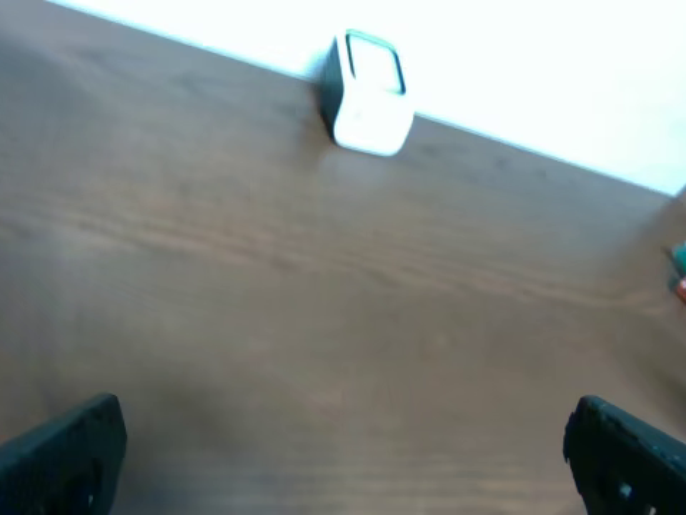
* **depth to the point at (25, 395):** 0.217 metres
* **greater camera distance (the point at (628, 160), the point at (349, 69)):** The point at (628, 160)
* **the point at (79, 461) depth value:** 0.083 metres
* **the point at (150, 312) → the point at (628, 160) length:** 0.867 metres
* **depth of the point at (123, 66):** 0.450 metres
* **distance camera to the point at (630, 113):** 0.759 metres
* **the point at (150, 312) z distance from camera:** 0.275 metres
